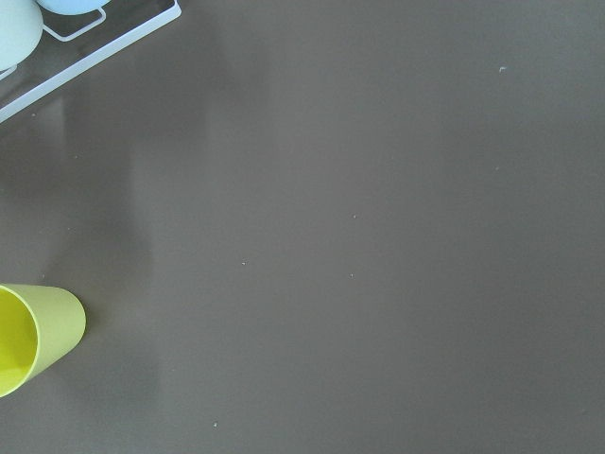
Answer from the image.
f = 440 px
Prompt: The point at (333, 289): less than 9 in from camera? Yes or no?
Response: no

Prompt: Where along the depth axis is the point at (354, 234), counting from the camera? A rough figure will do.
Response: 37 cm

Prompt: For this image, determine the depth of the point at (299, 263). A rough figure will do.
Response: 37 cm

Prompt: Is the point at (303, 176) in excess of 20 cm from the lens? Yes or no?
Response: yes

